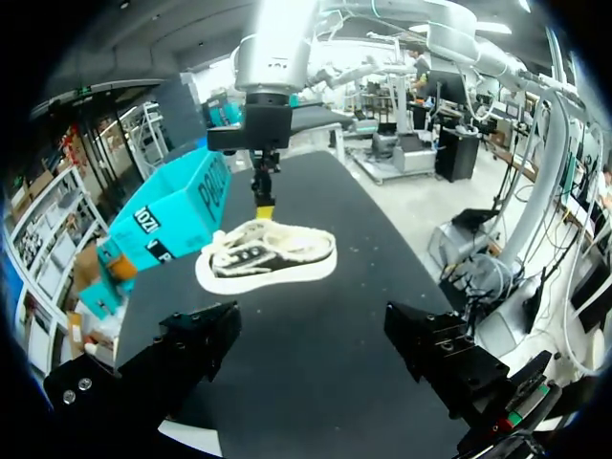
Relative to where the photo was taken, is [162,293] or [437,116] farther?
[437,116]

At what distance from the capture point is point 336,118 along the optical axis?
1.308 meters

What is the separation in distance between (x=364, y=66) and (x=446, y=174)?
1443mm

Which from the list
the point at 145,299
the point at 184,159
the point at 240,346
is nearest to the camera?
the point at 240,346

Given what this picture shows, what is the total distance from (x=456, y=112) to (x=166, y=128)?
9.466 ft

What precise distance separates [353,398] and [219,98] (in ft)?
6.976

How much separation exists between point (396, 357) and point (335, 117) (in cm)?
153.2

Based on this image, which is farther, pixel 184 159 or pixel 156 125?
pixel 156 125

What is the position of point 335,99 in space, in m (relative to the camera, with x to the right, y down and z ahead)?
(0.563, -3.316, 4.137)

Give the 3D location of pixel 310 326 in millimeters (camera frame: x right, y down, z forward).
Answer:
(-3, 132, 274)

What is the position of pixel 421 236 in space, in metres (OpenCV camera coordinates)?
(0.788, 0.009, 1.316)

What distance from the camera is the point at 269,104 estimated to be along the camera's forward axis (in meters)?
0.214

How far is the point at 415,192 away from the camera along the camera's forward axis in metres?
1.712

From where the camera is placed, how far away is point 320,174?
610 millimetres

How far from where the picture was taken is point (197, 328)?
65mm

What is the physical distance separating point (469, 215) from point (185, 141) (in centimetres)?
212.3

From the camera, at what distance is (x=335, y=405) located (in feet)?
0.601

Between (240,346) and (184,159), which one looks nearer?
(240,346)

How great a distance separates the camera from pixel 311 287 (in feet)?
1.063

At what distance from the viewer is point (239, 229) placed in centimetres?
32.5

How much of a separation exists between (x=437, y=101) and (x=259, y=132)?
2262mm

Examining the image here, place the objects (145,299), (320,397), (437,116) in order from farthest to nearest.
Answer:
(437,116) > (145,299) > (320,397)

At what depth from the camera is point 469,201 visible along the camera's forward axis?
152.2cm
